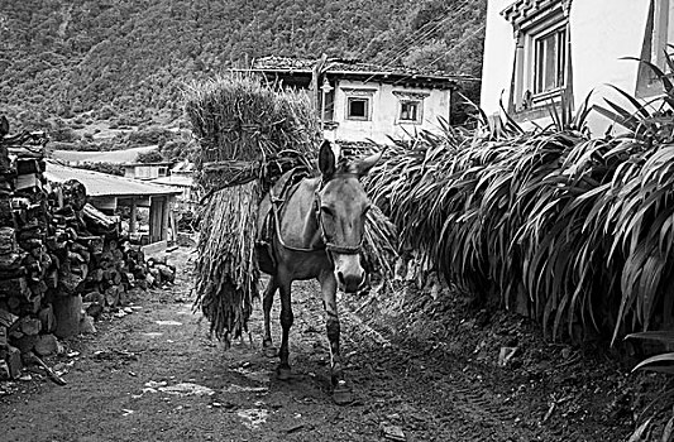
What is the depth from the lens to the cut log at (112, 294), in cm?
810.9
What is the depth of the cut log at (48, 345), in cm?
584.2
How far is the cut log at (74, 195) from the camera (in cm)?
700.0
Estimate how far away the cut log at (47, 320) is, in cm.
601.2
